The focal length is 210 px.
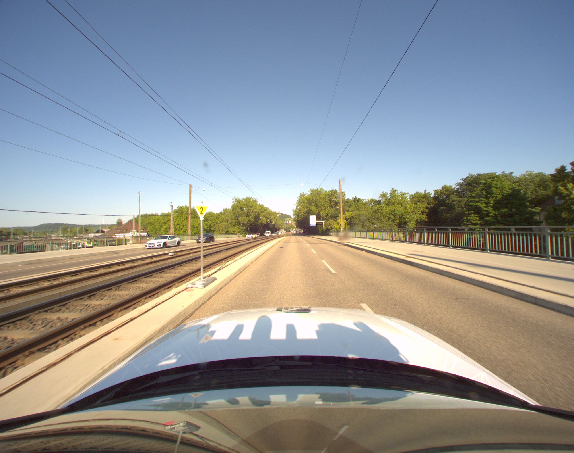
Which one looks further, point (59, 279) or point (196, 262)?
point (196, 262)

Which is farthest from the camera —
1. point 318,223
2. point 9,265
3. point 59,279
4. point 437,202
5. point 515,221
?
point 318,223

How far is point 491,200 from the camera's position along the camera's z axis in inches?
1272

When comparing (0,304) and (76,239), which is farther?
(76,239)

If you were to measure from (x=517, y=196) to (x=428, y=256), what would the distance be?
115ft

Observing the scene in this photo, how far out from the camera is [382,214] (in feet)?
163

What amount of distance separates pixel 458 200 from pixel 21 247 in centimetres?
6276

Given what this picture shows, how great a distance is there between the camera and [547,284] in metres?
4.72

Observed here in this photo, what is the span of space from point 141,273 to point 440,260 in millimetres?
10402

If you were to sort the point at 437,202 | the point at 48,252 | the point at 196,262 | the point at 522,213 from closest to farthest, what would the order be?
the point at 196,262 → the point at 48,252 → the point at 522,213 → the point at 437,202

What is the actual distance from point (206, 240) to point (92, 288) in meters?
29.9

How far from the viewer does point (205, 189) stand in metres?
30.5

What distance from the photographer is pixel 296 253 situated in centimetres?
1286

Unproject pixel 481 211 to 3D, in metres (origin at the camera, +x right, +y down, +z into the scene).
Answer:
(29.85, -2.19, 33.69)

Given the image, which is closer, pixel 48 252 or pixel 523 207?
pixel 48 252

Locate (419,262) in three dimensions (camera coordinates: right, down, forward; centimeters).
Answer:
(482, 138, 808)

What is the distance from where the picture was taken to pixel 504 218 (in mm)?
31289

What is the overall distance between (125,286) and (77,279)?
6.37 feet

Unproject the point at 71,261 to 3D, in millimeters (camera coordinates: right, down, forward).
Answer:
(-13723, 2244, 13436)

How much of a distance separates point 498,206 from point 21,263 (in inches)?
2044

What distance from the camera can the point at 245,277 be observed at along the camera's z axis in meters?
6.64

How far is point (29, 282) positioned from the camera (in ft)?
20.9

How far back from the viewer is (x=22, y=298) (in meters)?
4.41
